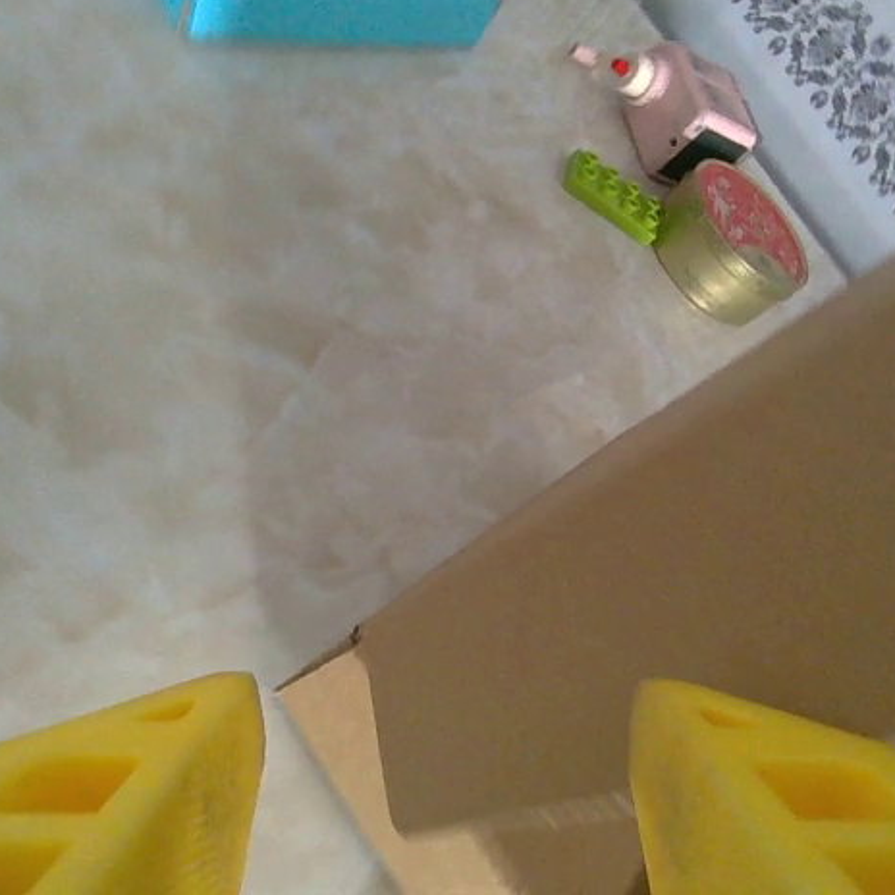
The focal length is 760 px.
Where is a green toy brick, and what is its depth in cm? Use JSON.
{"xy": [618, 199], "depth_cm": 44.2}
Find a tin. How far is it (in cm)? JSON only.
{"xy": [730, 247], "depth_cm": 42.7}
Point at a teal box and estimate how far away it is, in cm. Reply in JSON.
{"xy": [425, 8], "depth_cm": 39.7}
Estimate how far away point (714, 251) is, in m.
0.43
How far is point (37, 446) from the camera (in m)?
0.22
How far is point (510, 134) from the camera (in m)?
0.43
